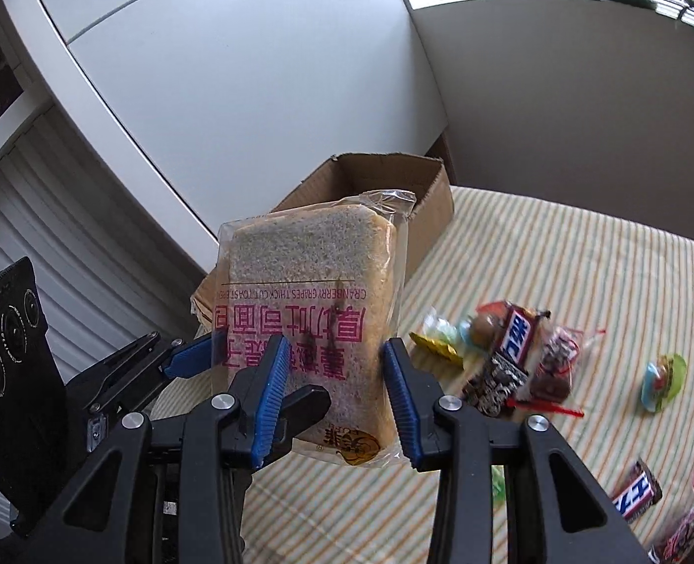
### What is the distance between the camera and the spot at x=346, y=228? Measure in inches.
4.6 inches

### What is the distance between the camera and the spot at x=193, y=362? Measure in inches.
5.5 inches

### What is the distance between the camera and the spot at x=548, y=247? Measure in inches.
9.1 inches

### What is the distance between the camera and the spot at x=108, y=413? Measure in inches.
4.0 inches

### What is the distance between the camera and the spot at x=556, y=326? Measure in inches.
7.0 inches

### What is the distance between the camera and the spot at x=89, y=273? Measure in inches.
13.1 inches

